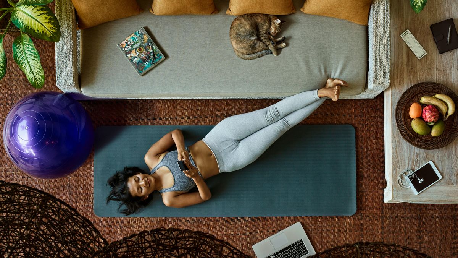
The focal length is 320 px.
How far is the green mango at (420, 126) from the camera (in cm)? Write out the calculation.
Opposite edges: (412, 119), (427, 134)
Physical size parallel to the image plane ≈ 13.3 cm
Size in pixels = √((427 - 412)² + (134 - 119)²) = 21 px
Distance = focal length · physical size / size in pixels = 320 · 13.3 / 21 = 202.7 cm
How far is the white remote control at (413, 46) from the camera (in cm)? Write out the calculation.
Opposite edges: (403, 32), (423, 57)
Physical size parallel to the image plane ≈ 20.9 cm
Size in pixels = √((423 - 403)² + (57 - 32)²) = 32 px
Distance = focal length · physical size / size in pixels = 320 · 20.9 / 32 = 209.0 cm
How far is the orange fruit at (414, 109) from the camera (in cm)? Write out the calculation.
Opposite edges: (415, 102), (415, 118)
Physical size parallel to the image plane ≈ 10.2 cm
Size in pixels = 118 - 102 = 16 px
Distance = focal length · physical size / size in pixels = 320 · 10.2 / 16 = 204.0 cm
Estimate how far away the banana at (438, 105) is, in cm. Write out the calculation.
Opposite edges: (420, 99), (445, 117)
Physical size parallel to the image plane ≈ 19.8 cm
Size in pixels = √((445 - 420)² + (117 - 99)²) = 31 px
Distance = focal length · physical size / size in pixels = 320 · 19.8 / 31 = 204.4 cm
